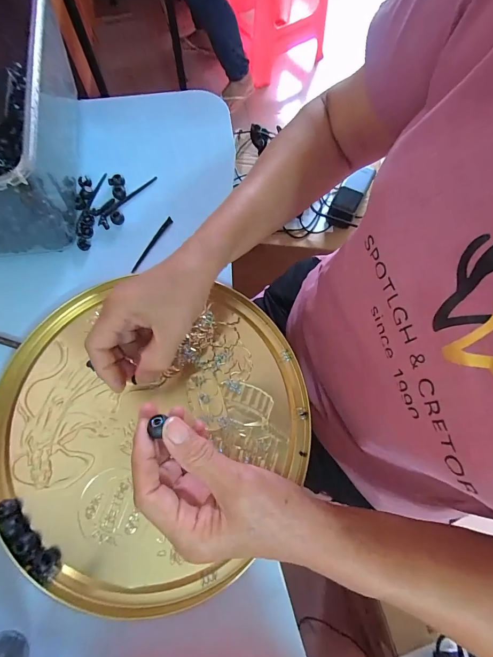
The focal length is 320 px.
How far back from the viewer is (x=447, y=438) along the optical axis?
19.3 centimetres

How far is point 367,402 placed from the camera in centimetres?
28.2

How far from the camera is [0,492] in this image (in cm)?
27.9

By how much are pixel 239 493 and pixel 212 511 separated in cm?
2.0

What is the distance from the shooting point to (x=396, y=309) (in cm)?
22.0

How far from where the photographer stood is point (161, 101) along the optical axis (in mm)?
445

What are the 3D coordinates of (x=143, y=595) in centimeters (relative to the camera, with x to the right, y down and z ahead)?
(-8.5, 22.0, 26.4)

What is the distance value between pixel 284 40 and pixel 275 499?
170.7cm

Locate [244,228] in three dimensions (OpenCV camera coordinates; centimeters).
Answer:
(-0.2, -9.0, 29.0)

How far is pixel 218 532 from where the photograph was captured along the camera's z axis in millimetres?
194

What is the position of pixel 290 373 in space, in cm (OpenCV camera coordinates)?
(4.4, 4.6, 33.1)

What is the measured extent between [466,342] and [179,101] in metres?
0.478

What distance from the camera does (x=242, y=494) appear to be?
0.202 m

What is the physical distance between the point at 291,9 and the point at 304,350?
5.469 ft

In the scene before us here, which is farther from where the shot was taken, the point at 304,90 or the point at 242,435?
the point at 304,90

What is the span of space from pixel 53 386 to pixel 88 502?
115mm

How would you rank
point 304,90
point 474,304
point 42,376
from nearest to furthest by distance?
1. point 474,304
2. point 42,376
3. point 304,90

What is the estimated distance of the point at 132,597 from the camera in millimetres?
261

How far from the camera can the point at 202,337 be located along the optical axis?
0.340m

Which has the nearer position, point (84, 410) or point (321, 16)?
point (84, 410)

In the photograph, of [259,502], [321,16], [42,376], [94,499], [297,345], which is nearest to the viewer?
[259,502]

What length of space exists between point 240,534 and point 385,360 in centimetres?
15.3
